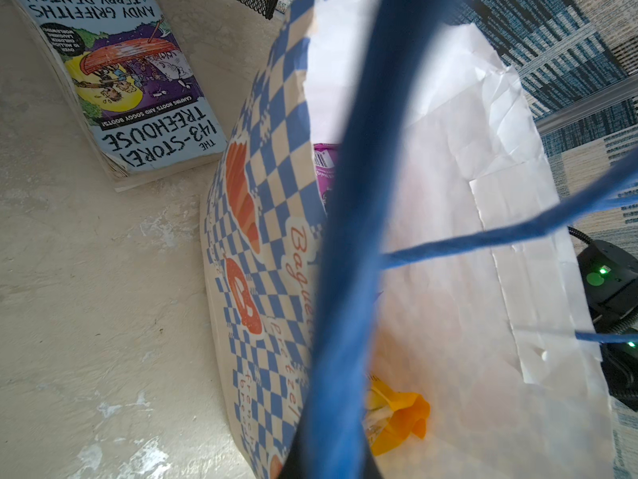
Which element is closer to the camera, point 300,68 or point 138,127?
point 300,68

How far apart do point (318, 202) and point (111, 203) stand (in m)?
0.291

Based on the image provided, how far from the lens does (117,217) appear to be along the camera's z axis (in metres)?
0.288

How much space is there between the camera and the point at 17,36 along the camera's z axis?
273 mm

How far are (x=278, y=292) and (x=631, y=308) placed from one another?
40.6 cm

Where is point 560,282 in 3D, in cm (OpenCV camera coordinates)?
(19.6, 3.2, 21.0)

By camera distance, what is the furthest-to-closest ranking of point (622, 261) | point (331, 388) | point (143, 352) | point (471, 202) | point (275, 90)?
1. point (622, 261)
2. point (143, 352)
3. point (471, 202)
4. point (275, 90)
5. point (331, 388)

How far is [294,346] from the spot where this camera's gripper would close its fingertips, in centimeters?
3.9

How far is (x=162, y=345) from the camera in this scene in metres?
0.289

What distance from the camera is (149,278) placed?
29.3cm

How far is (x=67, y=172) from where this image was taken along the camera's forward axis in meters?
0.275

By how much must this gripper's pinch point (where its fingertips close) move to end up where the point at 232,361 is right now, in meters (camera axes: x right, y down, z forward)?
(-0.080, 0.054, 0.152)

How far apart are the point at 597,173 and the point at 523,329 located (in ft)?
2.295

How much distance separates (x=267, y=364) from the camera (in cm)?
17.2

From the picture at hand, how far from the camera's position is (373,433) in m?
0.262

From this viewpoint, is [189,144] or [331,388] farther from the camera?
[189,144]

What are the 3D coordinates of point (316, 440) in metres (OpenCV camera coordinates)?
(0.000, 0.045, 0.065)

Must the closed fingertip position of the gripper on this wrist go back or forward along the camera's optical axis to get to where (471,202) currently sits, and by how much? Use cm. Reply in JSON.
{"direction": "forward", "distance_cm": 12.7}

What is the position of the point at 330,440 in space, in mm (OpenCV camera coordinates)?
(3, 46, 67)

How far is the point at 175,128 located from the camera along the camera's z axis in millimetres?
306

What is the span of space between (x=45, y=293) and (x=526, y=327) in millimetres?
427

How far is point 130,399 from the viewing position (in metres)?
0.271

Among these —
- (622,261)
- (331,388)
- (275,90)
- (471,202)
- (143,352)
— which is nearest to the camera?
(331,388)

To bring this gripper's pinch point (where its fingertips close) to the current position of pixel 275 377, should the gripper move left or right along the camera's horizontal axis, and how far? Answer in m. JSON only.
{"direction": "left", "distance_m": 0.029}

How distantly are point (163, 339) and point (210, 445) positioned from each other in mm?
117

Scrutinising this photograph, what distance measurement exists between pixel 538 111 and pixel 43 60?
3.246 ft

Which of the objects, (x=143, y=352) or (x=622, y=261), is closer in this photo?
(x=143, y=352)
